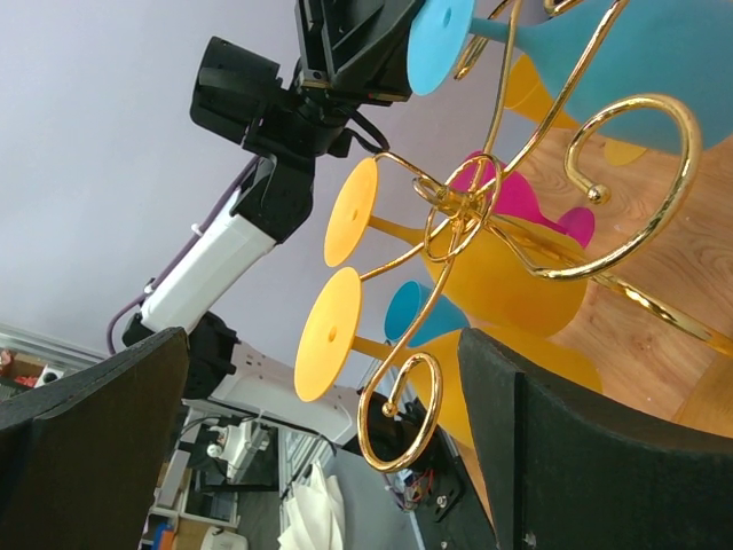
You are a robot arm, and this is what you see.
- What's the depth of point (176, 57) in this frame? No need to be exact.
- about 72 cm
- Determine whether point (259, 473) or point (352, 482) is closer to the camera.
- point (352, 482)
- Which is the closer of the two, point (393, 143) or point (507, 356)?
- point (507, 356)
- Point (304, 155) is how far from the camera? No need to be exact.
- about 43 cm
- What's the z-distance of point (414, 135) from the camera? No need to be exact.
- about 84 cm
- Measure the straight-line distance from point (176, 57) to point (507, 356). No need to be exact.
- about 77 cm
